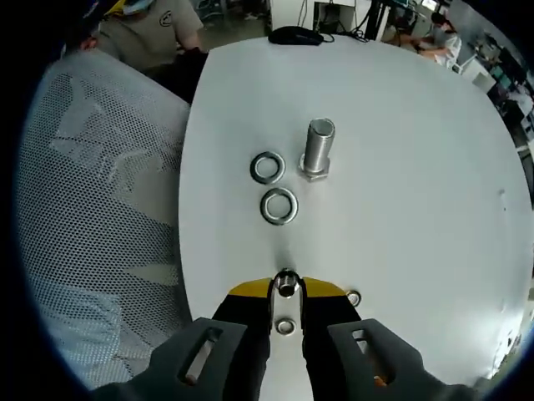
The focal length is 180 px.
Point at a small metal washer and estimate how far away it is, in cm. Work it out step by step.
Pixel: (260, 179)
Endpoints: (250, 167), (284, 167)
Size in the image = 284 - 250 = 34 px
Actual size: about 3.5 cm
Distance = focal length * actual size / size in the image = 180 * 3.5 / 34 = 18.5 cm
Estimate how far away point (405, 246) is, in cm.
14.9
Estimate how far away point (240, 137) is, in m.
0.192
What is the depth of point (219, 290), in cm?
14.9
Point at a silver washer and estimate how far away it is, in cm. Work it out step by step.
Pixel: (273, 192)
Endpoints: (260, 206), (297, 206)
Size in the image = 297 - 260 = 37 px
Actual size: about 3.5 cm
Distance = focal length * actual size / size in the image = 180 * 3.5 / 37 = 17.0 cm
